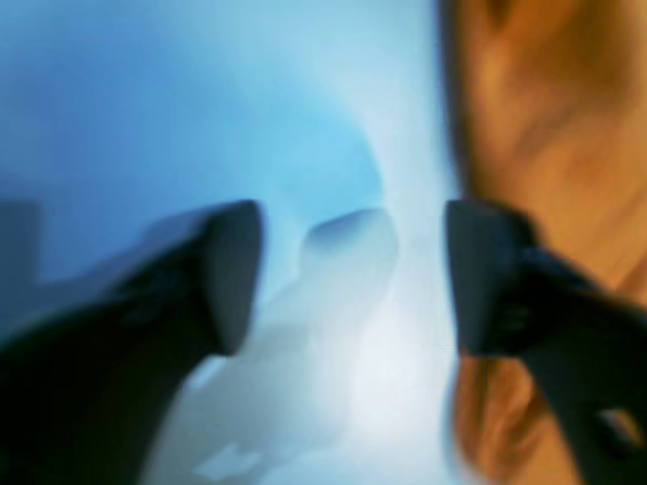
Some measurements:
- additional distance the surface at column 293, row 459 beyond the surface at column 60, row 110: 1.0 inches.
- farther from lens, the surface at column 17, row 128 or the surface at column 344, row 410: The surface at column 344, row 410.
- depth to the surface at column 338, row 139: 4.8 inches.
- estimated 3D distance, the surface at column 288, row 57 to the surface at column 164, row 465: 5.1 inches.
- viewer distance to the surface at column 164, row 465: 4.6 inches.
